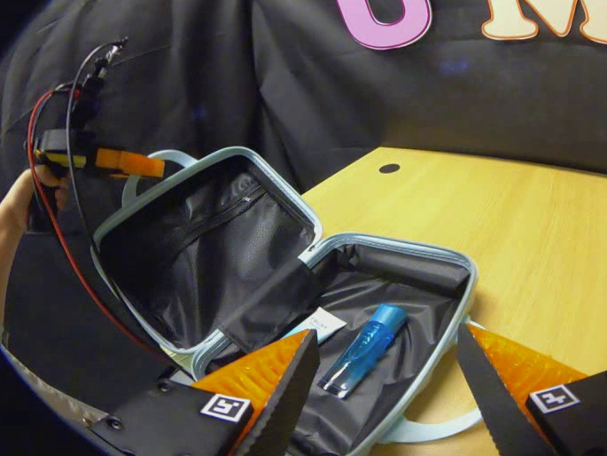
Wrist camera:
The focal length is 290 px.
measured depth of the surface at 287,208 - 17.4 inches
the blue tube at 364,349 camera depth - 11.7 inches
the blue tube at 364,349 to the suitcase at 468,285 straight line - 5.7 inches
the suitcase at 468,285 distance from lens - 9.8 inches
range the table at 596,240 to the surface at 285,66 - 39.1 inches
